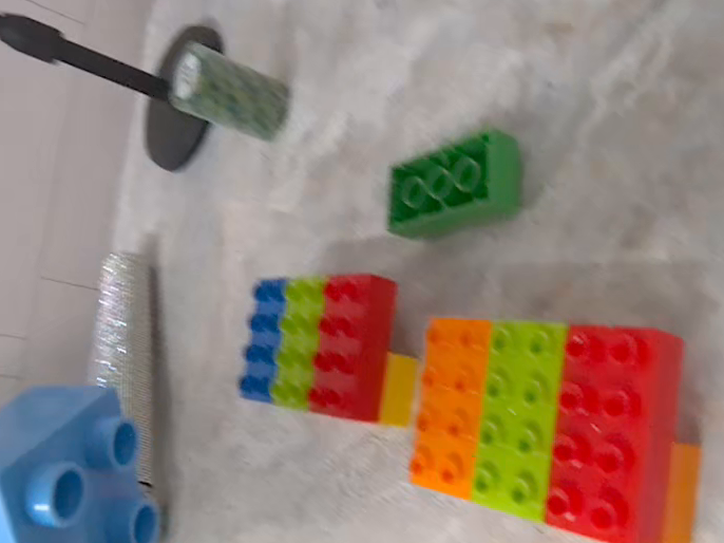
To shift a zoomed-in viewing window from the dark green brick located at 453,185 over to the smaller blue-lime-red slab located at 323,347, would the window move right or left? Left.
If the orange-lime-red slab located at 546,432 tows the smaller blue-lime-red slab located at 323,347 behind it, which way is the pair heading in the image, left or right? Right.
